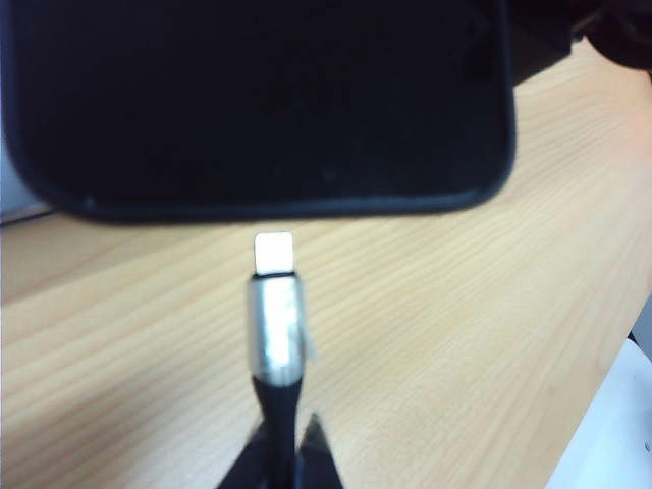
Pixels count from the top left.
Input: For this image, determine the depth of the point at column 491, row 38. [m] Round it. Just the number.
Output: 0.08
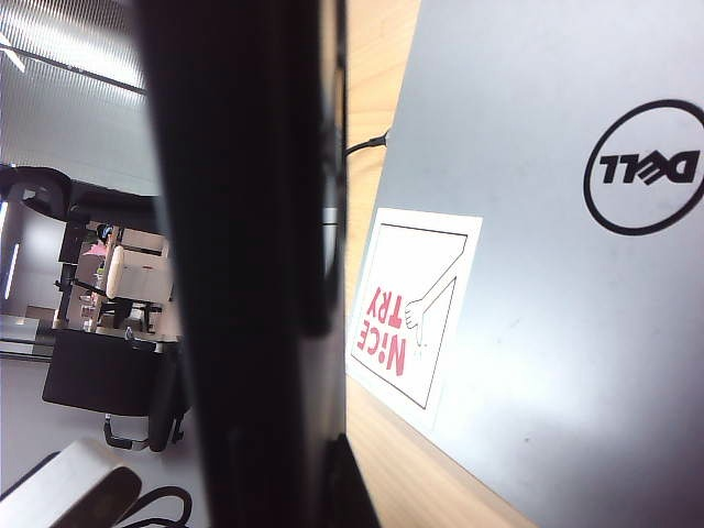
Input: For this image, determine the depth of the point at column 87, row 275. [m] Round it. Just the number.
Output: 4.45
